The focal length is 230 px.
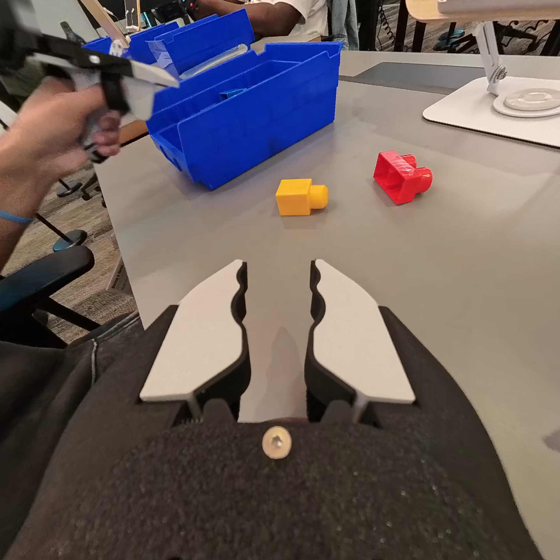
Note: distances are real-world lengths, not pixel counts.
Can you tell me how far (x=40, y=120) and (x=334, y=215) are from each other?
351mm

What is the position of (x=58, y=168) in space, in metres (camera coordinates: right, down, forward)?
(-0.283, -0.143, 0.300)

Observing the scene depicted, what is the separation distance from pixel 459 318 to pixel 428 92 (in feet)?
1.484

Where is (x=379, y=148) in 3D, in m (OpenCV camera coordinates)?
(0.147, -0.195, 0.347)

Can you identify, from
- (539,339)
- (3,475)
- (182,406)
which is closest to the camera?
(182,406)

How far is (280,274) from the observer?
9.72 inches

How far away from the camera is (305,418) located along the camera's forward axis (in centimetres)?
16.5

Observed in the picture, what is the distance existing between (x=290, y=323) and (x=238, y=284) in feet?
0.387

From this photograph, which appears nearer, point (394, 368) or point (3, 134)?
point (394, 368)

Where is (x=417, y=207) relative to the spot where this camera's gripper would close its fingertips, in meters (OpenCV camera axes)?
(0.154, -0.071, 0.118)

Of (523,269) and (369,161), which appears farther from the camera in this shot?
(369,161)

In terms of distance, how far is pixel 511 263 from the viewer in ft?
0.656

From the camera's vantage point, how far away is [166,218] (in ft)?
1.172

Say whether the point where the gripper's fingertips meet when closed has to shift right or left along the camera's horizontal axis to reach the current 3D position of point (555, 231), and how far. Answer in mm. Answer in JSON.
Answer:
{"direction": "right", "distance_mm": 245}

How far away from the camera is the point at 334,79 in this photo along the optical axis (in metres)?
0.375

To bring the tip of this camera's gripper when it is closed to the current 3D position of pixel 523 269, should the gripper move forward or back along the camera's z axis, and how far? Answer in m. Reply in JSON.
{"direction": "forward", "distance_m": 0.051}

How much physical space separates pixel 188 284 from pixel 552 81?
58.7 centimetres

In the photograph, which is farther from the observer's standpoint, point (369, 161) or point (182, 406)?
point (369, 161)

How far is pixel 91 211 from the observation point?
79.22 inches

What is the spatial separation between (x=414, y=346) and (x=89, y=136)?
0.428 meters

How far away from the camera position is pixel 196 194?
0.381m

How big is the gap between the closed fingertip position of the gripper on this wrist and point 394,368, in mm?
89

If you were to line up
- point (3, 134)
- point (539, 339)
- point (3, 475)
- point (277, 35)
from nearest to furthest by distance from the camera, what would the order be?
point (539, 339)
point (3, 475)
point (3, 134)
point (277, 35)

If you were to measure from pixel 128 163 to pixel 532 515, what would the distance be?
72.0cm

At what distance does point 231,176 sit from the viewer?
0.377 metres

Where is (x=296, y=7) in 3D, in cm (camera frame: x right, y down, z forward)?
(6.4, -103.7, 89.3)

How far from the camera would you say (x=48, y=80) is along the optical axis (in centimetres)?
27.3
